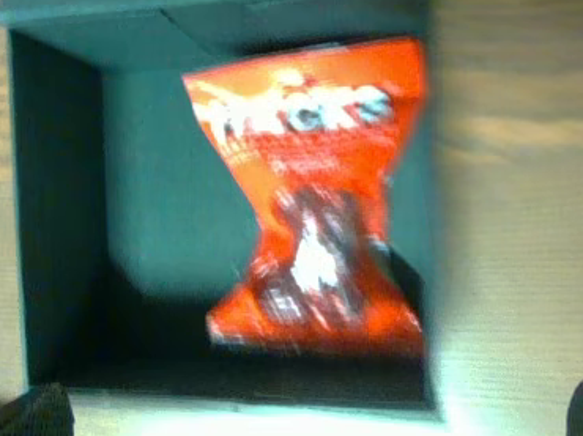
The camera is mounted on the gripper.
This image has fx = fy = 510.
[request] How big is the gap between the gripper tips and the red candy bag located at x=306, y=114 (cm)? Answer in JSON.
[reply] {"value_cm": 18.3}
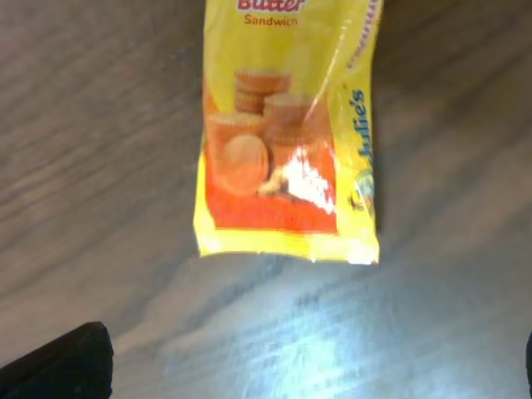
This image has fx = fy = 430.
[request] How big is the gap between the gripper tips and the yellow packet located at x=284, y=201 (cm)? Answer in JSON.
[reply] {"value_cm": 5.8}
